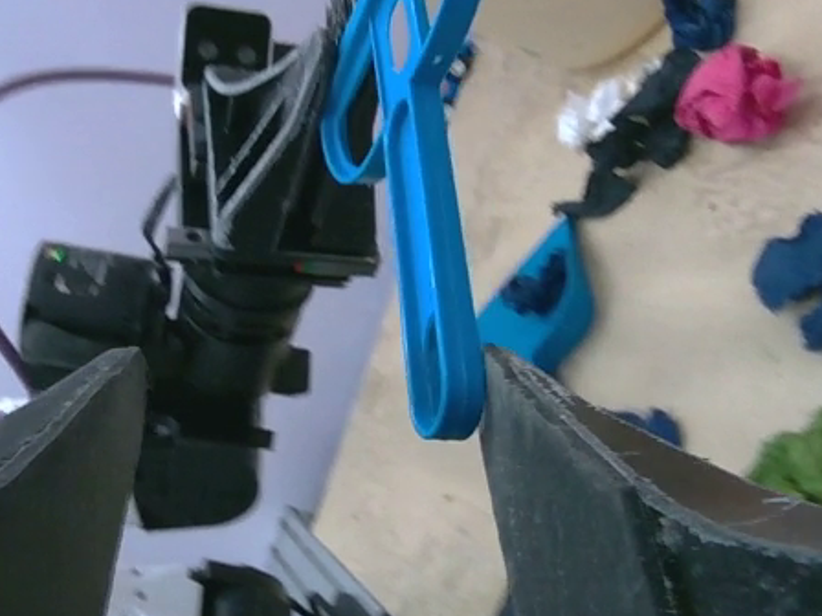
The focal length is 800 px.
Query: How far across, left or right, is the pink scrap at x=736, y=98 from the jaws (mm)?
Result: 208 mm right
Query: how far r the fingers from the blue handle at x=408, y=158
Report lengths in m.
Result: 0.06 m
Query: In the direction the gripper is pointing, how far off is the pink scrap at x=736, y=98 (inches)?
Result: 9 in
